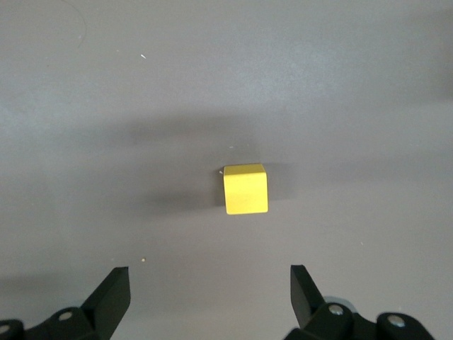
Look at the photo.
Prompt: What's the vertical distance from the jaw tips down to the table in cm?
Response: roughly 21.2 centimeters

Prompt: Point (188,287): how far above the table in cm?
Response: roughly 0.0 centimeters

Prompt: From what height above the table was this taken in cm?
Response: roughly 35.5 centimeters

